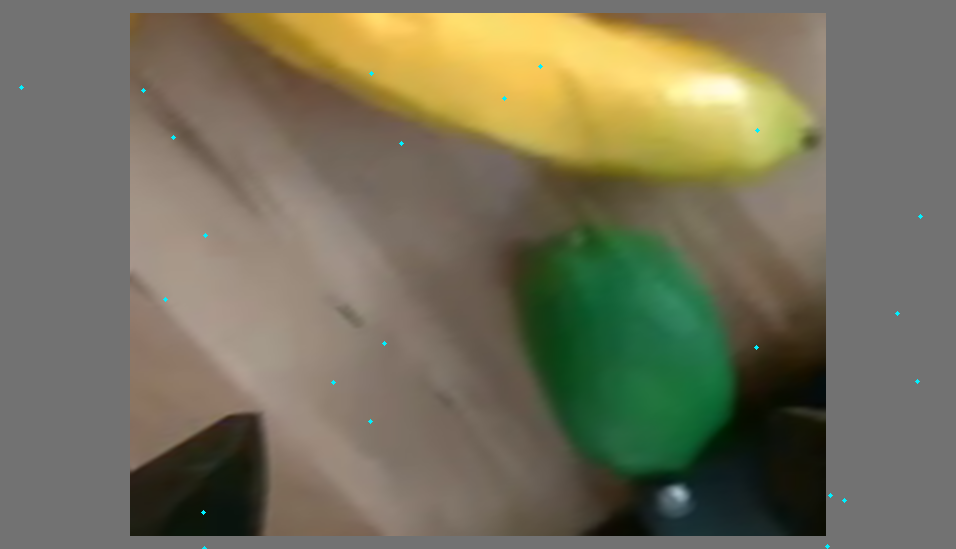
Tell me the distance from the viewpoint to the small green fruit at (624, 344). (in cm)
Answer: The depth is 20.3 centimetres.
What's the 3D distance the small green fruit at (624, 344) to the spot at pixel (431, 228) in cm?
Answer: Around 6.2 centimetres, point to point.
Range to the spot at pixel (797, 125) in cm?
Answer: Maybe 20.6 centimetres.
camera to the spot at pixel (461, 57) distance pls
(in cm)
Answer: Somewhere near 17.9 centimetres.
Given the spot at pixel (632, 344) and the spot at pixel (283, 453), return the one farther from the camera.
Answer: I'd go with the spot at pixel (283, 453).
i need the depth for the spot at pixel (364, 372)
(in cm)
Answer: It's about 24.9 centimetres away.
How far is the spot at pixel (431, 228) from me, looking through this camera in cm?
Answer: Close to 23.5 centimetres.
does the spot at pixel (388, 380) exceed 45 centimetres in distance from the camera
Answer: No
